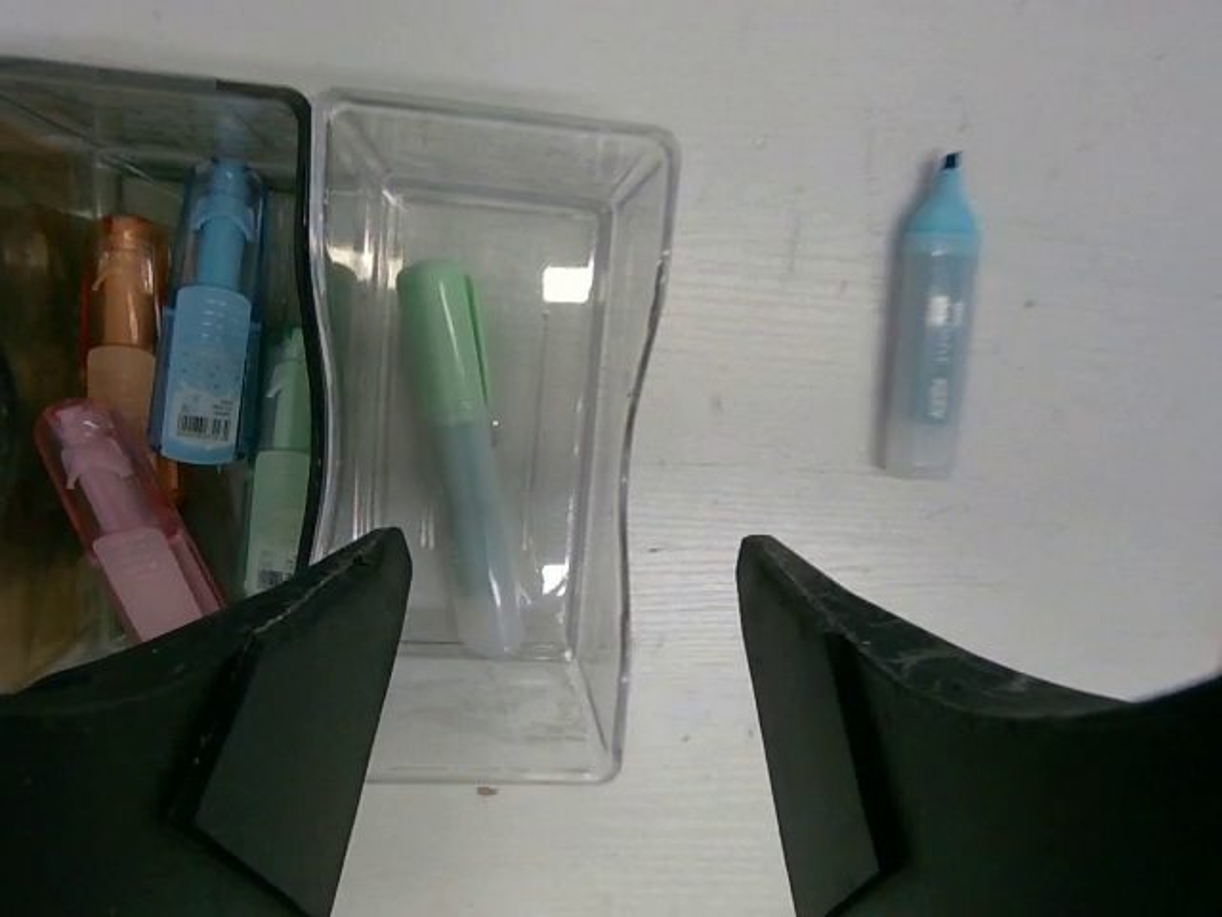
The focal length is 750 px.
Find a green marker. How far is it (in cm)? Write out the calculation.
Pixel: (459, 459)
Opposite edges: (431, 260), (490, 658)
Apparent span = sqrt((490 - 431)^2 + (658 - 260)^2) = 402 px
Real span: about 12.3 cm
Depth = focal length * real span / apparent span = 750 * 12.3 / 402 = 22.9 cm
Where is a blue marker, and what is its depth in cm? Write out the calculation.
Pixel: (932, 327)
Opposite edges: (920, 476), (950, 154)
Apparent span = sqrt((950 - 920)^2 + (476 - 154)^2) = 323 px
Real span: about 10.2 cm
Depth = focal length * real span / apparent span = 750 * 10.2 / 323 = 23.7 cm
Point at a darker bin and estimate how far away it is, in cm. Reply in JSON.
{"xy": [170, 81], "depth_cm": 15.6}
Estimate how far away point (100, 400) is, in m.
0.200
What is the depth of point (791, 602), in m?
0.109
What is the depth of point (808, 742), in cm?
10.1
